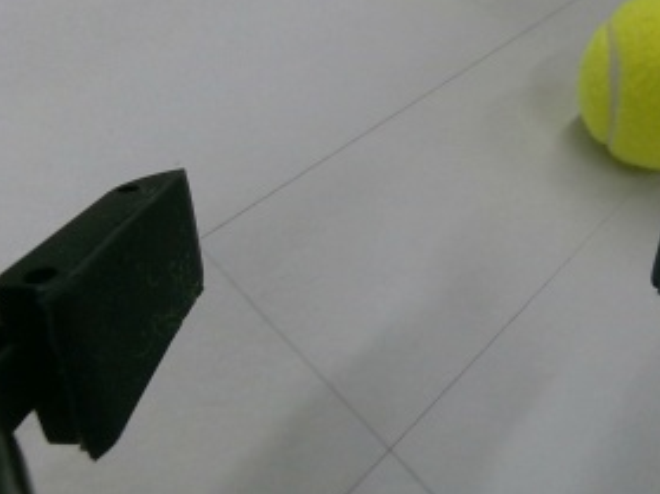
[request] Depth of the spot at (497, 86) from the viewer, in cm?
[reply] Its depth is about 22.3cm.
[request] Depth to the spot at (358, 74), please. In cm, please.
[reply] I'd estimate 22.7cm.
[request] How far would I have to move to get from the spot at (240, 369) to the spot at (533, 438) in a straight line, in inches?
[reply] I get 3.4in.
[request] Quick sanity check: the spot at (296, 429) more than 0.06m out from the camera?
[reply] Yes.
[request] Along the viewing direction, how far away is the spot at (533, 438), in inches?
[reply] That's 5.5in.
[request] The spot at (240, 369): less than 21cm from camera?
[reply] Yes.
